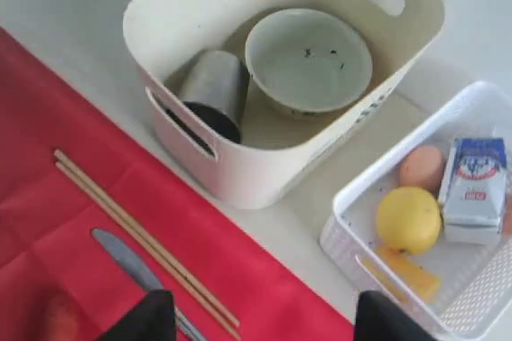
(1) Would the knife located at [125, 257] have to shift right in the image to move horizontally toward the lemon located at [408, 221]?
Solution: yes
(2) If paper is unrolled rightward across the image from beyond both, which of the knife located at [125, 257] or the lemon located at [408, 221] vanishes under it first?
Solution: the knife
